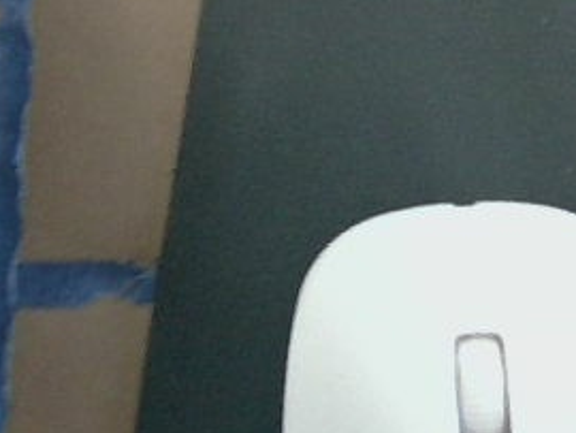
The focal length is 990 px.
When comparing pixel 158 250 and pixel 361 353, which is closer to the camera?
pixel 361 353

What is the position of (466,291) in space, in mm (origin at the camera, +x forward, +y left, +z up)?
(151, -27, -12)

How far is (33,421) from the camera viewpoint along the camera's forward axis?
0.712 feet

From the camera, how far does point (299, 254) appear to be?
8.61 inches

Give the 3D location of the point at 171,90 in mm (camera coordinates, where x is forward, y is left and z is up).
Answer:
(227, 26, 28)

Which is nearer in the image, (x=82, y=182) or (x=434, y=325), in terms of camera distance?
(x=434, y=325)

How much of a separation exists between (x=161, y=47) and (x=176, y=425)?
0.273 feet

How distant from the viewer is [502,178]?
0.718 feet

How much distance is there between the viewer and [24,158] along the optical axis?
226 millimetres

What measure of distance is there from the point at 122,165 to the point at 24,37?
3.7cm

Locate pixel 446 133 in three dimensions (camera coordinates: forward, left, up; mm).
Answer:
(221, -36, 19)

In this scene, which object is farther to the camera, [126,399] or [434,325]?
[126,399]

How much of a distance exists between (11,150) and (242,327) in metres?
0.064

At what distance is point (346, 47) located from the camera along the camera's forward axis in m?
0.226

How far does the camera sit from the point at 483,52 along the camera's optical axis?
8.80 inches

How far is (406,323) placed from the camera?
0.492 feet

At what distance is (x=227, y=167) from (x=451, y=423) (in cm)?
9.6

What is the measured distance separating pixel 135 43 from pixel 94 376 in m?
0.074

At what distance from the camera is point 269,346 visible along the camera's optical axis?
21.6 cm

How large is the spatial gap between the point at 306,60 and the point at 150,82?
35 millimetres

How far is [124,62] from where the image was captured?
229 millimetres
